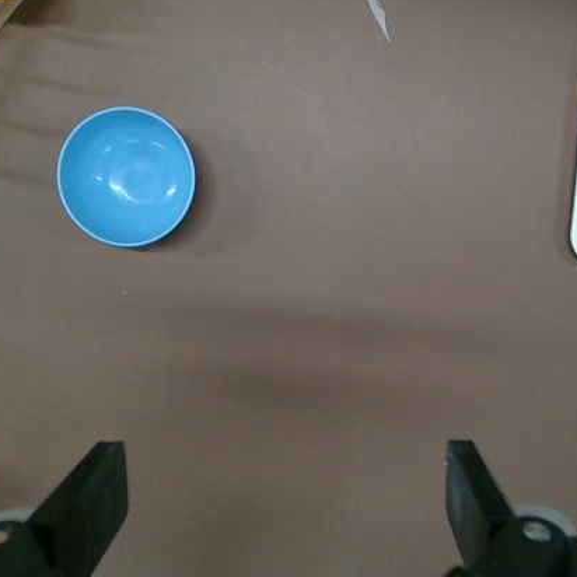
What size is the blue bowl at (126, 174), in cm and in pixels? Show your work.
Actual span ≈ 13.5 cm
Edge pixels: (126, 107), (126, 245)
Apparent span = 245 - 107 = 138 px
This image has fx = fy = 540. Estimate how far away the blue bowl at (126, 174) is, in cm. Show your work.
Distance from the camera = focal length * actual span / apparent span = 540 * 13.5 / 138 = 52.8 cm
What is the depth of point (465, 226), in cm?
57.4
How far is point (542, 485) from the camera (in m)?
0.592
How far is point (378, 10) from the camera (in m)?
0.559
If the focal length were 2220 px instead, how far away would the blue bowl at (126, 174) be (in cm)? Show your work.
Distance from the camera = focal length * actual span / apparent span = 2220 * 13.5 / 138 = 217.2 cm
